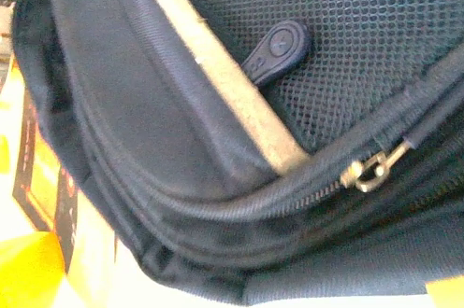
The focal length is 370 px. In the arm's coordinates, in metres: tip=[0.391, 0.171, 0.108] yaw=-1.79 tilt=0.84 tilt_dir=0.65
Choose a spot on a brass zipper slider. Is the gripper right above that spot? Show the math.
Brass zipper slider: pixel (379, 164)
Going straight down, the gripper lands at: (299, 234)
Gap right in the image ≈ 0.026 m
Gap up in the image ≈ 0.023 m
Image right, in the arm's axes = (cos(yaw), sin(yaw)) = (cos(-1.79), sin(-1.79)) = (-0.217, -0.976)
Image up, in the arm's axes = (-sin(yaw), cos(yaw)) = (0.976, -0.217)
Move = gap right × image right + gap up × image up = 0.026 × (-0.217, -0.976) + 0.023 × (0.976, -0.217) = (0.017, -0.030) m
Goal = tip + move = (0.391, 0.171) + (0.017, -0.030) = (0.408, 0.141) m
Distance to move = √(0.017² + (-0.030)²) = 0.034 m
Lined up (within 0.02 m)? 0.034 ≥ 0.02, so no
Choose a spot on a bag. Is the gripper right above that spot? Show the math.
Bag: pixel (416, 62)
Going straight down, the gripper lands at: (299, 234)
Gap right in the image ≈ 0.035 m
Gap up in the image ≈ 0.049 m
Image right, in the arm's axes = (cos(yaw), sin(yaw)) = (cos(-1.79), sin(-1.79)) = (-0.217, -0.976)
Image up, in the arm's axes = (-sin(yaw), cos(yaw)) = (0.976, -0.217)
Move = gap right × image right + gap up × image up = 0.035 × (-0.217, -0.976) + 0.049 × (0.976, -0.217) = (0.040, -0.045) m
Goal = tip + move = (0.391, 0.171) + (0.040, -0.045) = (0.431, 0.126) m
Distance to move = √(0.040² + (-0.045)²) = 0.060 m
Lined up (within 0.02 m)? 0.060 ≥ 0.02, so no
